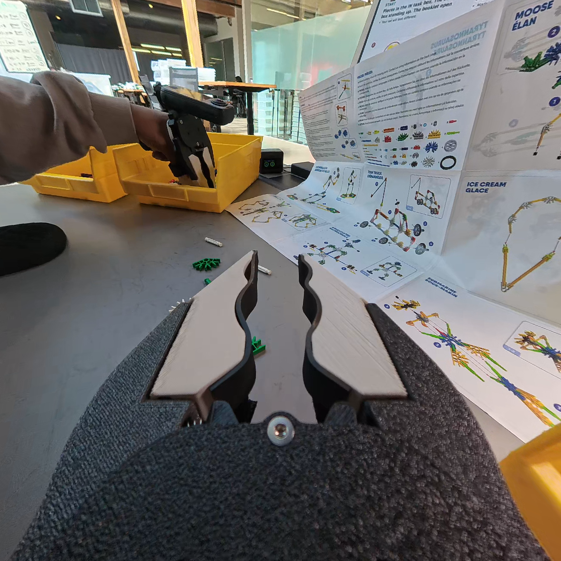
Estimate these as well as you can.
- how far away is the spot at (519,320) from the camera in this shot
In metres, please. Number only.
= 0.258
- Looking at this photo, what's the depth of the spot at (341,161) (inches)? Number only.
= 19.5
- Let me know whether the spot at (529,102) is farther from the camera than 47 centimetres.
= No.
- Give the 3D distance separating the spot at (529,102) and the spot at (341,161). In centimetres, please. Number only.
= 30.2
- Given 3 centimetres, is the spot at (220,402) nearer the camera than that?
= No.
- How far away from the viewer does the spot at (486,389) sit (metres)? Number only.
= 0.201
